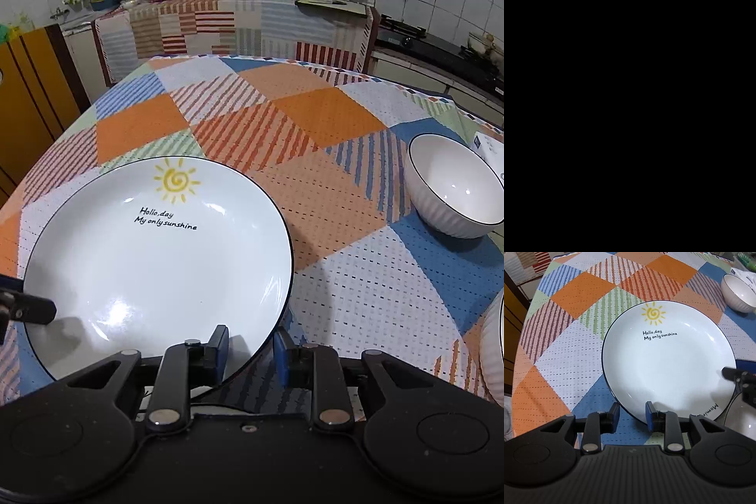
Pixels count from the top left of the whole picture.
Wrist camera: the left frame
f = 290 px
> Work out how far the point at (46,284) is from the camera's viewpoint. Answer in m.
0.180 m
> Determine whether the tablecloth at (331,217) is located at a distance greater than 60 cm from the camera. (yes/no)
no
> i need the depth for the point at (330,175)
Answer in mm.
284 mm
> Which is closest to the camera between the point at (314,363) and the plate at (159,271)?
the point at (314,363)
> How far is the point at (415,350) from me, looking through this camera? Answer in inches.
7.4 in
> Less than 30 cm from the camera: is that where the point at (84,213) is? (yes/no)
yes
